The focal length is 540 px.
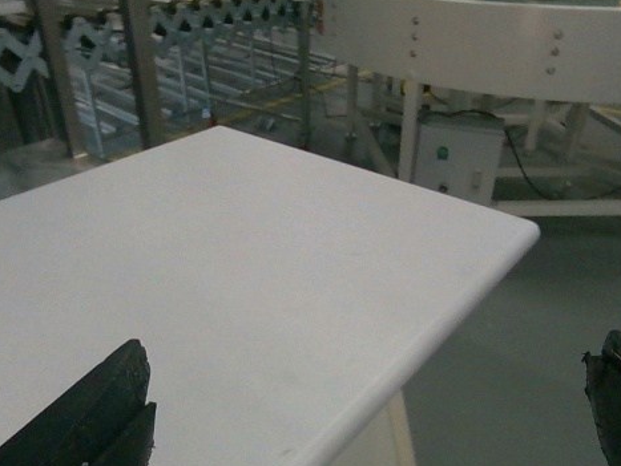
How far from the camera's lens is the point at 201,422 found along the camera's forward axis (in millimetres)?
352

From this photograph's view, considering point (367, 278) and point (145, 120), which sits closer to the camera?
point (367, 278)

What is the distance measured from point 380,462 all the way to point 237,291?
1.127 feet

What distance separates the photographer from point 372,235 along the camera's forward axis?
547 millimetres

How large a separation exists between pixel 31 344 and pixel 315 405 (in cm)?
23.1

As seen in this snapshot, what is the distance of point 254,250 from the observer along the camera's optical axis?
1.749 ft

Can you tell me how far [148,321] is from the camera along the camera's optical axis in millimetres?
443

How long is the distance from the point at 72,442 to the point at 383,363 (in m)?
0.34

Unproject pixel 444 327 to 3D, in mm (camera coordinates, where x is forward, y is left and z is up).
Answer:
(432, -109, -77)

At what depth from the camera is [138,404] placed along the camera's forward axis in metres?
0.09

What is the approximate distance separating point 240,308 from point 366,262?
128 millimetres

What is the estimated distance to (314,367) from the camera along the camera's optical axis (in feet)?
1.28

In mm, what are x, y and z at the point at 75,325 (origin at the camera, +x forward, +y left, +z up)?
(440, 190, -76)

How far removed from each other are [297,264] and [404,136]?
4.387 ft

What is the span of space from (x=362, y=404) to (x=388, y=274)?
0.15 metres

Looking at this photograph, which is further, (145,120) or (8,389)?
(145,120)

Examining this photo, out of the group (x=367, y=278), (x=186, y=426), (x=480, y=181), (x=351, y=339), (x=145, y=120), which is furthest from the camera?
(x=480, y=181)

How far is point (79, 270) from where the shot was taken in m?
0.51

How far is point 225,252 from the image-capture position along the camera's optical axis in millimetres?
531

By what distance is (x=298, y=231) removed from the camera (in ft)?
1.84

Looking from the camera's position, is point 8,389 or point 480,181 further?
point 480,181

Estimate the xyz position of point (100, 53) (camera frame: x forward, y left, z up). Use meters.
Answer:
(1.739, 0.667, 0.572)

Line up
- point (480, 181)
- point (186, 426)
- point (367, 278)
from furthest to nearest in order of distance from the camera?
point (480, 181) → point (367, 278) → point (186, 426)
